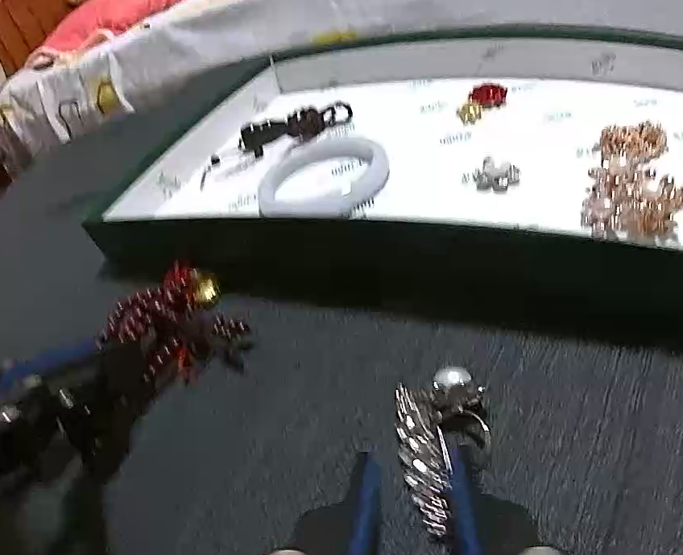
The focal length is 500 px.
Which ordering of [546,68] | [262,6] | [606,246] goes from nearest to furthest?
1. [606,246]
2. [546,68]
3. [262,6]

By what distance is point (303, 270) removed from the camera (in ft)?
0.63

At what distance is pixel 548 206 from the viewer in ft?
0.62

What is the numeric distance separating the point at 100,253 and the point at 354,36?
433 millimetres

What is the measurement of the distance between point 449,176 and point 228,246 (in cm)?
10.5

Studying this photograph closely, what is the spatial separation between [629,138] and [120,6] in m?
1.33

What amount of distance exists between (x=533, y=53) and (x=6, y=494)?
376 millimetres

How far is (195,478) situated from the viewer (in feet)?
0.48

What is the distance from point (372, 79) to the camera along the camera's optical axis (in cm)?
34.3

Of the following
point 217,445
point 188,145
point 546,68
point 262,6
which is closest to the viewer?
point 217,445

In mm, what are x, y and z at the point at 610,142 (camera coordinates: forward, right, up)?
(205, 125, 69)

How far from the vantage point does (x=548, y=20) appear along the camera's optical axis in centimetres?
44.3

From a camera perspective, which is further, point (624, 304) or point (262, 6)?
point (262, 6)

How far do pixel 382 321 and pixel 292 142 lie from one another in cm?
17.3

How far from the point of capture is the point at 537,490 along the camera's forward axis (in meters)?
0.11

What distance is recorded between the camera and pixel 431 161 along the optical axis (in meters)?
0.24

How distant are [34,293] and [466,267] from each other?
28.2cm

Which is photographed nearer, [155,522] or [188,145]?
[155,522]

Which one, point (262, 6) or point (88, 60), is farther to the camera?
point (88, 60)

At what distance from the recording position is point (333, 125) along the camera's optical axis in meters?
0.30

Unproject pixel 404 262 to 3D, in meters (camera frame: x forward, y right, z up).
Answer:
(0.164, 0.021, 0.005)

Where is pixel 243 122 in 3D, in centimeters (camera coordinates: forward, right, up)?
(35.4, -7.5, 11.6)

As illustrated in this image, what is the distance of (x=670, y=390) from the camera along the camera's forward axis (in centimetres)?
11.8
